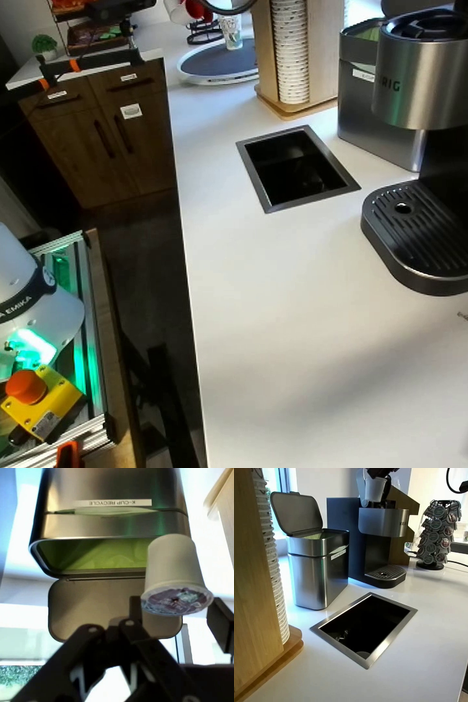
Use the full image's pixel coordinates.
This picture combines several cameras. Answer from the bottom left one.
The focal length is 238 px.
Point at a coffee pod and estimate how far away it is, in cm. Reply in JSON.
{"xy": [172, 562], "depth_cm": 16.2}
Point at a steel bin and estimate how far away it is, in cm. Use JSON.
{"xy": [112, 487], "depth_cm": 36.4}
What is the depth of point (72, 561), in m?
0.429
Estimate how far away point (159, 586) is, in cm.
15.1
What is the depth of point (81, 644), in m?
0.105
